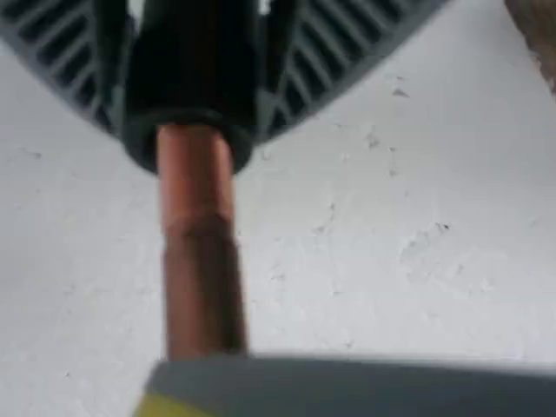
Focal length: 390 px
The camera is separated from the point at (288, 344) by 9.1 in.
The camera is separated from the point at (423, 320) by 9.3 in.
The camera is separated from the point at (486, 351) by 8.9 in.
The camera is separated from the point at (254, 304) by 9.7 in.
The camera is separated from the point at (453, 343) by 9.0 in.
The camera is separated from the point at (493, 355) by 8.8 in.
